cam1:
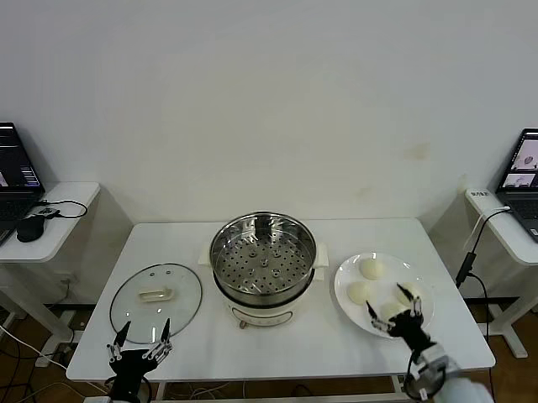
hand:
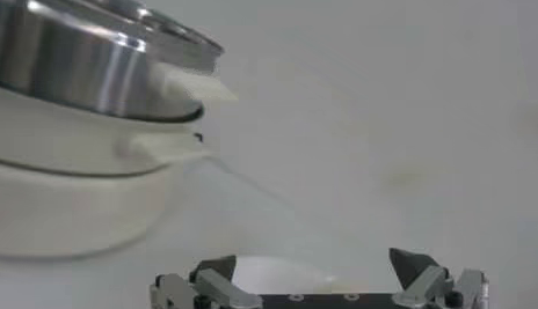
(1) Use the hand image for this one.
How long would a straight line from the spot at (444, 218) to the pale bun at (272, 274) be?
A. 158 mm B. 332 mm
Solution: B.
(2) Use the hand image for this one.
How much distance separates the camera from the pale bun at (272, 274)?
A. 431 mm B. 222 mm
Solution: A.
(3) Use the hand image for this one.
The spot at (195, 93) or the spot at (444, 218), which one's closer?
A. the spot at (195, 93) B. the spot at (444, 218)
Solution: A.
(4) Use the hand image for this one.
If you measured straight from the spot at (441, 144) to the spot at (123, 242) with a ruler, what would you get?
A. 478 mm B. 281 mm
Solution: A.
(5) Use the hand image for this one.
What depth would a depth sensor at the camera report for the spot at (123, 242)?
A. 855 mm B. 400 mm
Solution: B.
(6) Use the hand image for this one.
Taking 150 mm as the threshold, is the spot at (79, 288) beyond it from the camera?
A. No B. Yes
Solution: B.
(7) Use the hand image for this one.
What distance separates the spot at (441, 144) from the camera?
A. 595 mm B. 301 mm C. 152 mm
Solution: A.
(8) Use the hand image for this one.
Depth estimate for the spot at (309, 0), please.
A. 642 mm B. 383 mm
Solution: A.
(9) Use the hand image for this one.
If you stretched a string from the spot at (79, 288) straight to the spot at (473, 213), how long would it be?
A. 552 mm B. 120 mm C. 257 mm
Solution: A.
